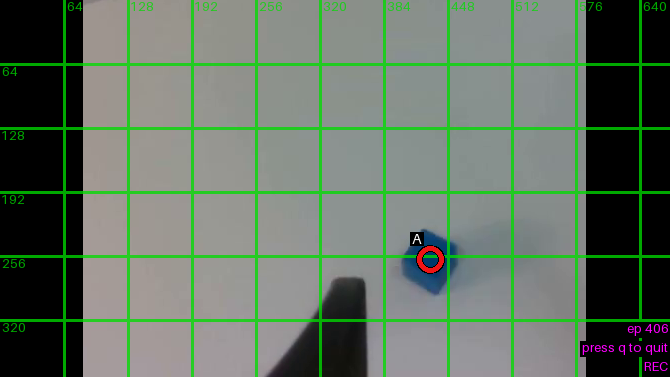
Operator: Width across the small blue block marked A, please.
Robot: 1.4 inches
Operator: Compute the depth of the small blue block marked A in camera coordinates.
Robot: 16.6 inches
